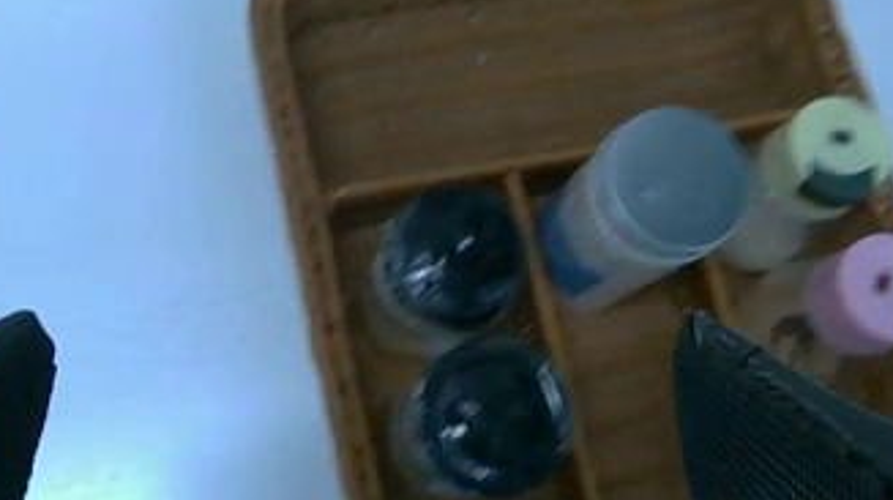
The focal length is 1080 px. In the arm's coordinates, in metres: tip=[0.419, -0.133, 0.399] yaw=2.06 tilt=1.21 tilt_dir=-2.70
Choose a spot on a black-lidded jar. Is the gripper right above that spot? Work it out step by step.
Black-lidded jar: at (482, 430)
Spot straight below the gripper: (276, 492)
Error right in the picture ≈ 0.072 m
Error up in the picture ≈ 0.017 m
Picture right, in the arm's axes = (cos(yaw), sin(yaw)) = (cos(2.06), sin(2.06)) = (-0.470, 0.883)
Picture up, in the arm's axes = (-sin(yaw), cos(yaw)) = (-0.883, -0.470)
Move = error right × picture right + error up × picture up = 0.072 × (-0.470, 0.883) + 0.017 × (-0.883, -0.470) = (-0.049, 0.056) m
New position = tip + move = (0.419, -0.133) + (-0.049, 0.056) = (0.370, -0.077) m
Length of the move = √((-0.049)² + 0.056²) = 0.074 m
Lined up (within 0.02 m)? 0.074 ≥ 0.02, so no
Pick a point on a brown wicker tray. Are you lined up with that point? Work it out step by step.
Brown wicker tray: at (462, 47)
Spot straight below the gripper: (276, 492)
Error right in the picture ≈ 0.087 m
Error up in the picture ≈ 0.229 m
Picture right, in the arm's axes = (cos(yaw), sin(yaw)) = (cos(2.06), sin(2.06)) = (-0.470, 0.883)
Picture up, in the arm's axes = (-sin(yaw), cos(yaw)) = (-0.883, -0.470)
Move = error right × picture right + error up × picture up = 0.087 × (-0.470, 0.883) + 0.229 × (-0.883, -0.470) = (-0.243, -0.031) m
New position = tip + move = (0.419, -0.133) + (-0.243, -0.031) = (0.176, -0.164) m
Length of the move = √((-0.243)² + (-0.031)²) = 0.245 m
Lined up (within 0.02 m)? 0.245 ≥ 0.02, so no
